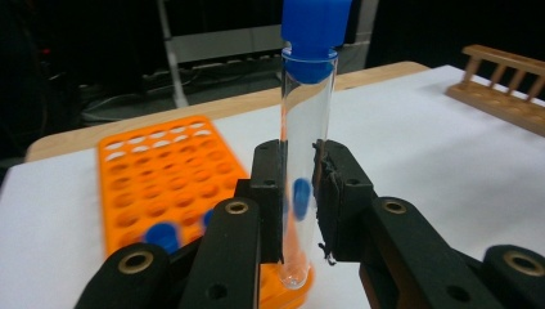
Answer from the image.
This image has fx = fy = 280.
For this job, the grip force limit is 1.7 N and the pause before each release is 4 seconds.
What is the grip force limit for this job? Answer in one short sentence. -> The grip force limit is 1.7 N.
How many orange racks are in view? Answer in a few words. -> One orange rack
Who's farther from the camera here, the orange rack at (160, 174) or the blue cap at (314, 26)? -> the orange rack
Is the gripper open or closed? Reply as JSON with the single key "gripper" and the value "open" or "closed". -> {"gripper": "closed"}
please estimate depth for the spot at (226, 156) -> 285 mm
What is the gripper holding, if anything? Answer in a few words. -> A clear tube with a blue cap
